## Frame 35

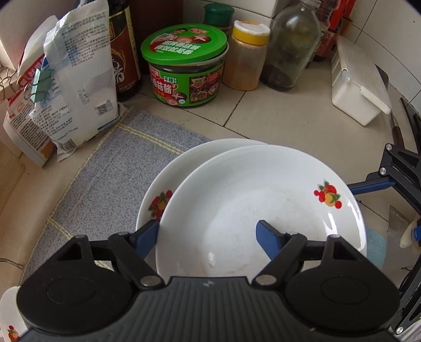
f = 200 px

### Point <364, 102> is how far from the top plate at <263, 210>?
around 10.8 inches

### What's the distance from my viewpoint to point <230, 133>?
around 9.2 inches

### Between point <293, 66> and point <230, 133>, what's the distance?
around 5.7 inches

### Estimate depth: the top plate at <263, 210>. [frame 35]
around 6.3 inches

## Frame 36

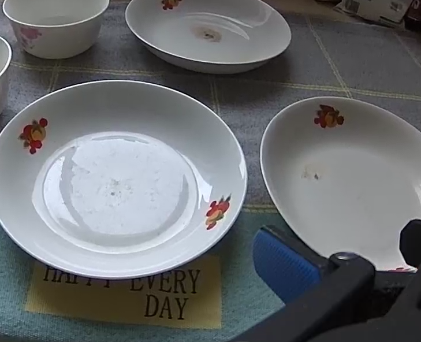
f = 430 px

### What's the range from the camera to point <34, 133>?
around 12.6 inches

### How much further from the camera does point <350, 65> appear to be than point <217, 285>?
around 8.3 inches

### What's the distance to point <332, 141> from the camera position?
around 15.1 inches

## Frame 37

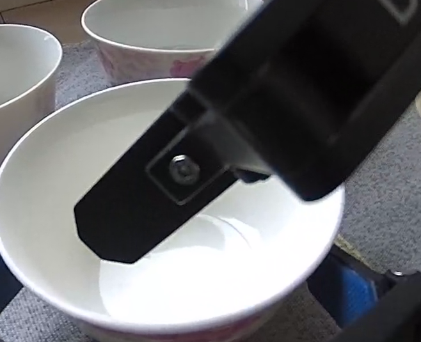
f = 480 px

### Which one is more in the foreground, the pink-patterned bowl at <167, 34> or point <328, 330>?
point <328, 330>

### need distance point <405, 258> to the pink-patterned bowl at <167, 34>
around 8.1 inches

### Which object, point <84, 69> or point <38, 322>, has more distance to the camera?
point <84, 69>

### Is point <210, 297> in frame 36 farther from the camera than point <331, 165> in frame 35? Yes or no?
yes

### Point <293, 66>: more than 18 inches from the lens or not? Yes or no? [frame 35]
no

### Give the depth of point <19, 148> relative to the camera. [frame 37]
around 5.9 inches

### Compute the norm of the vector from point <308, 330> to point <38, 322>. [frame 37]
around 3.8 inches

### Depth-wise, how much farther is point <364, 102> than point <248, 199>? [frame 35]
around 2.9 inches

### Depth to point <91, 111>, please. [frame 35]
around 7.2 inches

